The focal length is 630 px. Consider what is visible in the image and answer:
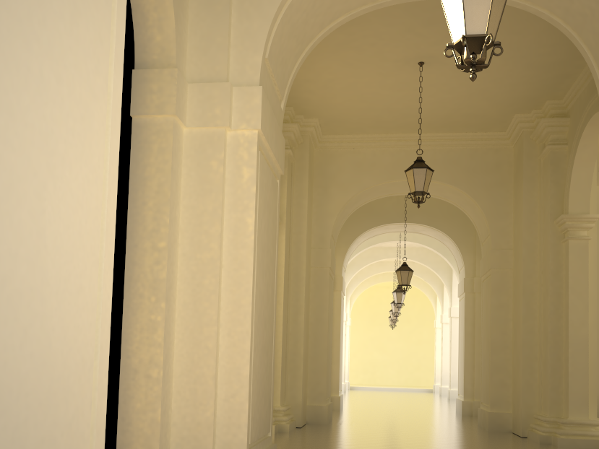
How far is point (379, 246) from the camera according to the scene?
28.0 meters

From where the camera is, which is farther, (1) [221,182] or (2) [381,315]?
(2) [381,315]

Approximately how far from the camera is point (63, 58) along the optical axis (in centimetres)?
252

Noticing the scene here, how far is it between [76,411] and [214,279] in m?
3.45

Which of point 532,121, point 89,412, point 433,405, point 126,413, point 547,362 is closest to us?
point 89,412

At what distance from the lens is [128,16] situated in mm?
6049

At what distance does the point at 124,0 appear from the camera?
314 centimetres

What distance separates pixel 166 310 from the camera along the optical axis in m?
5.64

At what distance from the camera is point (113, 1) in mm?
3058

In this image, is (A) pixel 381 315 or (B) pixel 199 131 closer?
(B) pixel 199 131

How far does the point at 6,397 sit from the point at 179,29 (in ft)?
15.8

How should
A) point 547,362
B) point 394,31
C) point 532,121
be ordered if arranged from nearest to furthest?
point 394,31, point 547,362, point 532,121

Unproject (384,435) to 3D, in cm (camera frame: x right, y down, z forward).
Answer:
(165, 408, 1184)

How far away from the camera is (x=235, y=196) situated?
6.17 m

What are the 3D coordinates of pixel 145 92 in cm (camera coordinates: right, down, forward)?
(-140, -119, 602)

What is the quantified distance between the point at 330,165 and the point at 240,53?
341 inches

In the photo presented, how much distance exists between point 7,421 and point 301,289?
37.8ft

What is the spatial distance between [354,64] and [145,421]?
26.3 ft

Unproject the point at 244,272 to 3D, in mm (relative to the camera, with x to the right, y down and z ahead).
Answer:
(-520, 456, 5991)

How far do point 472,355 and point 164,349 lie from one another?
1413cm

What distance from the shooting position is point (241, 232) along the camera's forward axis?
20.0 feet

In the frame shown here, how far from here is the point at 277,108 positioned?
7.36 m

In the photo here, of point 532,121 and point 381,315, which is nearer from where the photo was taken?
point 532,121
